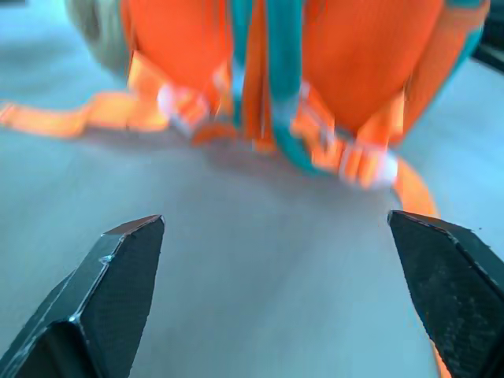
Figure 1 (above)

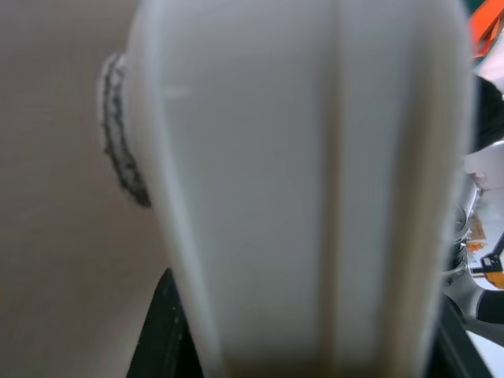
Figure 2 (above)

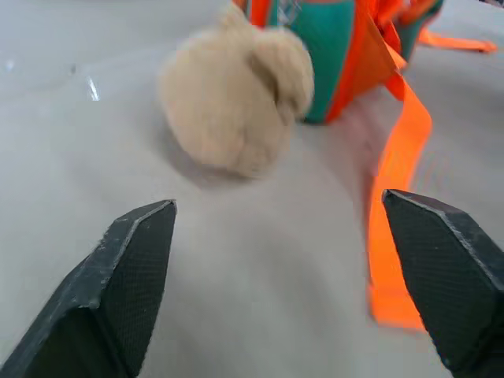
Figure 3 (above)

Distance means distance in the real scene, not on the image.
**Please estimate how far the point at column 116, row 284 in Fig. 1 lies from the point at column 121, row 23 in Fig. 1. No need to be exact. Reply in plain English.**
In the real scene, the point at column 116, row 284 in Fig. 1 and the point at column 121, row 23 in Fig. 1 are separated by 21cm, point to point.

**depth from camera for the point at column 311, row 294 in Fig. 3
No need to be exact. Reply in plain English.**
Looking through the camera, the point at column 311, row 294 in Fig. 3 is about 14cm away.

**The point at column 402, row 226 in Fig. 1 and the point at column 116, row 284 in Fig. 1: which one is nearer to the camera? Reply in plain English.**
Between the point at column 402, row 226 in Fig. 1 and the point at column 116, row 284 in Fig. 1, the one that comes first in depth is the point at column 116, row 284 in Fig. 1.

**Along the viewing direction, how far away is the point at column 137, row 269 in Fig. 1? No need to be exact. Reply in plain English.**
The depth at the point at column 137, row 269 in Fig. 1 is 8cm.

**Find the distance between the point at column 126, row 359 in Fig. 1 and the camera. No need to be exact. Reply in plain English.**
Along the camera's viewing axis, the point at column 126, row 359 in Fig. 1 is 7cm out.

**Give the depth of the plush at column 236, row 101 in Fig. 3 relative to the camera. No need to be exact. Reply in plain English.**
From the lens, the plush at column 236, row 101 in Fig. 3 is about 16cm away.

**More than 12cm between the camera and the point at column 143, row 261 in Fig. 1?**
No

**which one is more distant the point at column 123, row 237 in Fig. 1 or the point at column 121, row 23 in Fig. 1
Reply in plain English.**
Of the point at column 123, row 237 in Fig. 1 and the point at column 121, row 23 in Fig. 1, the camera is farther from the point at column 121, row 23 in Fig. 1.

